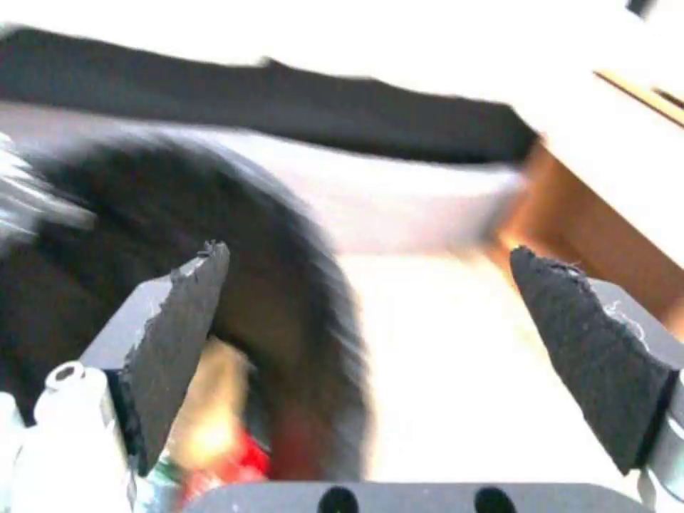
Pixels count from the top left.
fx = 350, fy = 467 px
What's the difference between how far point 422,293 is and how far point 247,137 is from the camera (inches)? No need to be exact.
~6 inches
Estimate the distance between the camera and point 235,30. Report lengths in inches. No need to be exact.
~22 inches
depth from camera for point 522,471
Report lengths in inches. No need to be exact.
~24 inches
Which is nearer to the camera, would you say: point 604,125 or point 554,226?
point 604,125
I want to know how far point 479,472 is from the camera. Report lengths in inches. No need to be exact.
~23 inches
